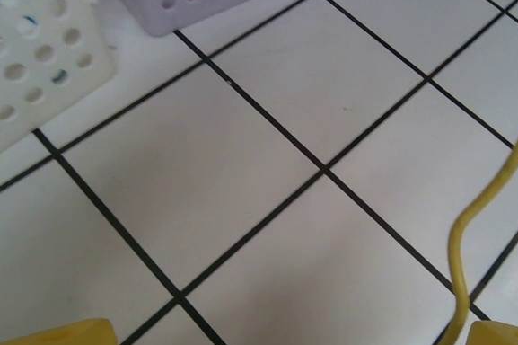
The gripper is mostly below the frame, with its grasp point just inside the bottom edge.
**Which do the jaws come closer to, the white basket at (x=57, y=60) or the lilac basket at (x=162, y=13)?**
white basket

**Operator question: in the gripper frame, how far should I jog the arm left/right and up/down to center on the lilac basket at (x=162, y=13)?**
2.9 inches to the left, then 3.3 inches up

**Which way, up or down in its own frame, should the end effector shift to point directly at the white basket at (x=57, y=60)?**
up

